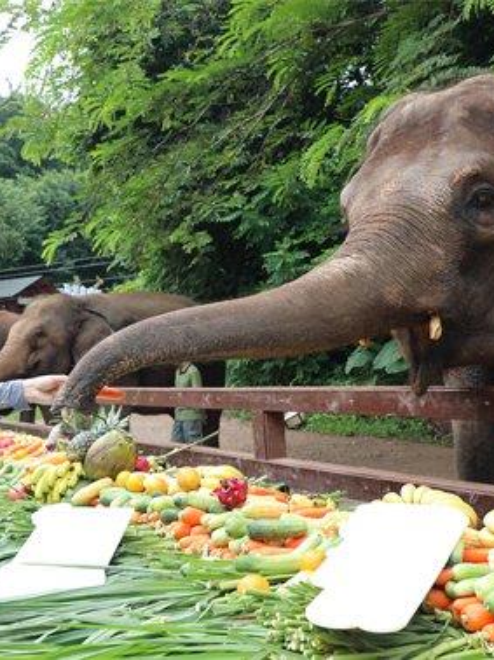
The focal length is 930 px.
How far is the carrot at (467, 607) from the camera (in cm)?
233.9
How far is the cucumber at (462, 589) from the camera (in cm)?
236.2
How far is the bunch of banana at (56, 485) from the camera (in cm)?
477.7
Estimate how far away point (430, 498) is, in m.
3.113
